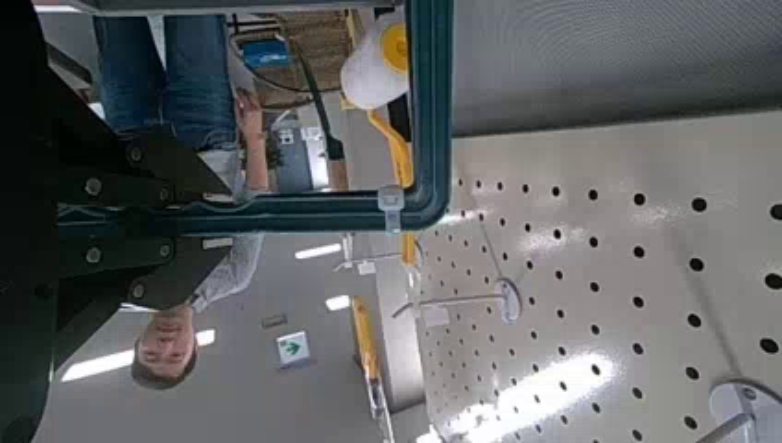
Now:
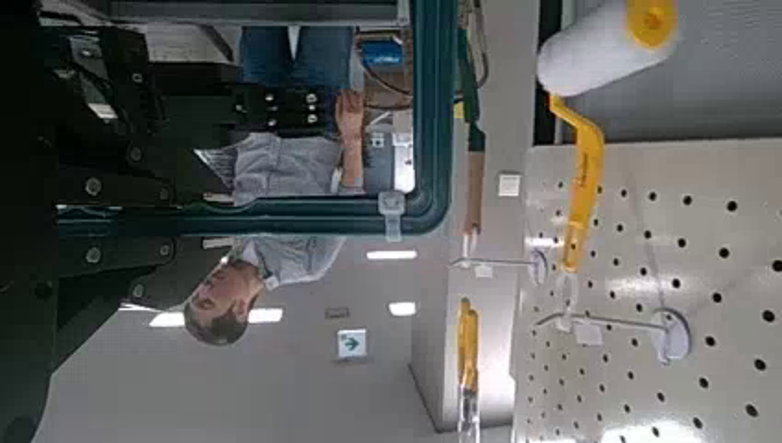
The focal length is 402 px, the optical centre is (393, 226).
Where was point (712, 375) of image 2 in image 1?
[538, 328]
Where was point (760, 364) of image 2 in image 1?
[561, 313]
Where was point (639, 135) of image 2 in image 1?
[470, 128]
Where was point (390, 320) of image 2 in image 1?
[327, 316]
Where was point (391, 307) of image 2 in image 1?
[328, 303]
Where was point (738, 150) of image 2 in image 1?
[522, 142]
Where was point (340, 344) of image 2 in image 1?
[281, 350]
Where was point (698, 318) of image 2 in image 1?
[521, 283]
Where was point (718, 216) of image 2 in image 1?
[519, 198]
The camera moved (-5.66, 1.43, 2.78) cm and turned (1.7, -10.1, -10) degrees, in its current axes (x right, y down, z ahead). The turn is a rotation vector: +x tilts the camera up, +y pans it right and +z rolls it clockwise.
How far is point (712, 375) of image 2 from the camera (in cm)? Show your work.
Match in image 1: (538, 328)
Lens distortion: small
Corrected for the turn = (538, 328) rotated by (-1.7, 10.1, 10) degrees = (602, 382)
Parallax in x = 602 - 712 = -110 px
Pixels from centre = 602 - 393 = 209 px
Depth = (focal length * move right - pixels from centre * move ahead) / parallax = (402 * (-5.66) - 209 * 2.78) / (-110) = (-2275.32 - 581.02) / (-110) = -2856.34 / (-110) = 26.0 cm
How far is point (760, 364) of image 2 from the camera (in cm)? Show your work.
Match in image 1: (561, 313)
Lens distortion: small
Corrected for the turn = (561, 313) rotated by (-1.7, 10.1, 10) degrees = (632, 372)
Parallax in x = 632 - 760 = -128 px
Pixels from centre = 632 - 393 = 239 px
Depth = (focal length * move right - pixels from centre * move ahead) / parallax = (402 * (-5.66) - 239 * 2.78) / (-128) = (-2275.32 - 664.42) / (-128) = -2939.74 / (-128) = 23.0 cm
